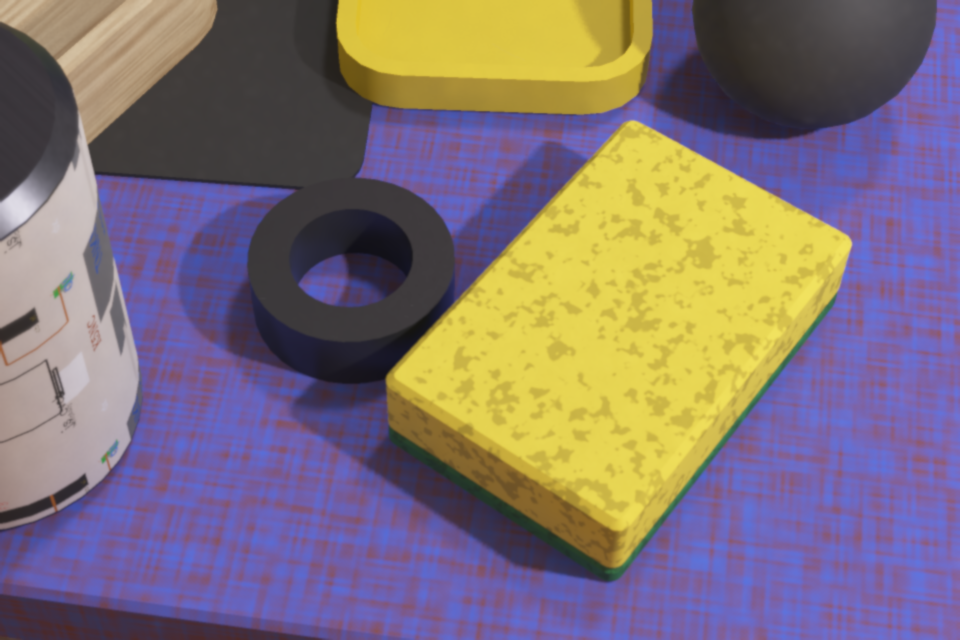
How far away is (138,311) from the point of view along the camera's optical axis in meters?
0.489

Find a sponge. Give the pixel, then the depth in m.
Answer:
[616, 346], 0.451 m

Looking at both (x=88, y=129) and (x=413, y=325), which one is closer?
(x=413, y=325)

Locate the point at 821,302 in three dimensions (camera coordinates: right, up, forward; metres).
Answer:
(0.088, 0.005, 0.477)

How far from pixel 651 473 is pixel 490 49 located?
16.4 centimetres

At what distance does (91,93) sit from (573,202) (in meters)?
0.139

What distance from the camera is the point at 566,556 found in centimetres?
44.8

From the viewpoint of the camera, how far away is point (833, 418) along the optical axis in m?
0.473

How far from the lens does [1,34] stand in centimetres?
39.6

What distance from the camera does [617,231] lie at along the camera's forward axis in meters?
0.472

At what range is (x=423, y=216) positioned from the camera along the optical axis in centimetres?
48.5

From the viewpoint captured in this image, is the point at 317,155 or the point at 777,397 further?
the point at 317,155

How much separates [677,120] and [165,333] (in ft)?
0.522

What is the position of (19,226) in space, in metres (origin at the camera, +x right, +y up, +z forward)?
(-0.092, 0.019, 0.371)

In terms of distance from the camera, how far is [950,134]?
0.530m

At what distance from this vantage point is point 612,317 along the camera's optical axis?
1.496 feet

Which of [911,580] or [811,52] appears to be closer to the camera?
[911,580]

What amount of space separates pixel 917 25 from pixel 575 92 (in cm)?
9.6
